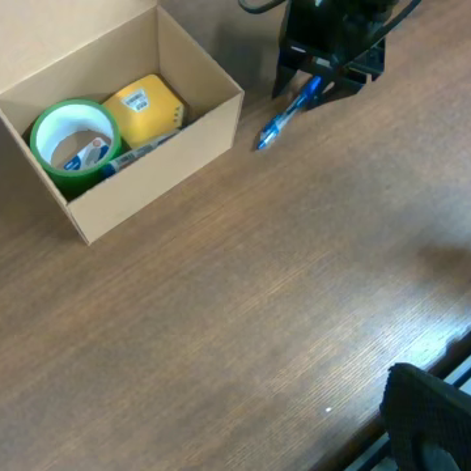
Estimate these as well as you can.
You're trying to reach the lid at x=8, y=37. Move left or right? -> Left
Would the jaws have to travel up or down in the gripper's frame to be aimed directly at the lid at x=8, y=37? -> Up
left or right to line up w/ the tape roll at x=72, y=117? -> Left
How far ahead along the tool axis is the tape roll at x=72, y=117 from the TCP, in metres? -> 0.392 m
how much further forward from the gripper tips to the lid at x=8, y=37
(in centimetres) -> 35.9 cm
